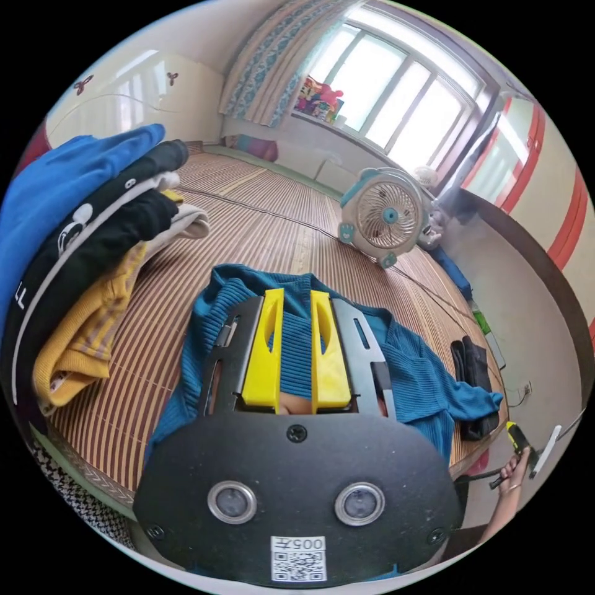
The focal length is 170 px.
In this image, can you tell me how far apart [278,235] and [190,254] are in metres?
0.226

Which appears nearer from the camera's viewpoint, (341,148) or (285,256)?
(285,256)

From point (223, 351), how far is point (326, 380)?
5.0cm

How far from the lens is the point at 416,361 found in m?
0.331

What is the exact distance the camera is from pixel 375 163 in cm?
111.3

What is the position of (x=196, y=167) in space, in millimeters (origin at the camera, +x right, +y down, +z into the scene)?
(-498, -648, 609)

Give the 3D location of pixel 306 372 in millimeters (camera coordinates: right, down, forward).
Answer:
(9, 94, 223)

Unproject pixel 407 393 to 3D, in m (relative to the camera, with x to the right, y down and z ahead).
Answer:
(0.211, 0.180, 0.275)

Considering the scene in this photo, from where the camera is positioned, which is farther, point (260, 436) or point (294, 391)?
point (294, 391)

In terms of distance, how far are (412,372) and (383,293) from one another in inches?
9.60

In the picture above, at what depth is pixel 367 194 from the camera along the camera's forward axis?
1.543 feet

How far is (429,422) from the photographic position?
0.248 meters

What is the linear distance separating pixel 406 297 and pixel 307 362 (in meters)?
0.471

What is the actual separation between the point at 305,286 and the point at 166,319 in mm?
234

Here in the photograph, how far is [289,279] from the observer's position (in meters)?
0.319

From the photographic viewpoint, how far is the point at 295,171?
1.179 metres

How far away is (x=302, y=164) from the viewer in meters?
1.172

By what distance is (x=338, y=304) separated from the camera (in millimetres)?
109

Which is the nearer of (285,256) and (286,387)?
(286,387)

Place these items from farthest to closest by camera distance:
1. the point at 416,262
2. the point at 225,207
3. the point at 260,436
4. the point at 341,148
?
the point at 341,148, the point at 416,262, the point at 225,207, the point at 260,436

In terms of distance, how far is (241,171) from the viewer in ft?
2.411

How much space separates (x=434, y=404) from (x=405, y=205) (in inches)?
22.95

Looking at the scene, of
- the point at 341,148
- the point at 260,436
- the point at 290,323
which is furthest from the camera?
the point at 341,148
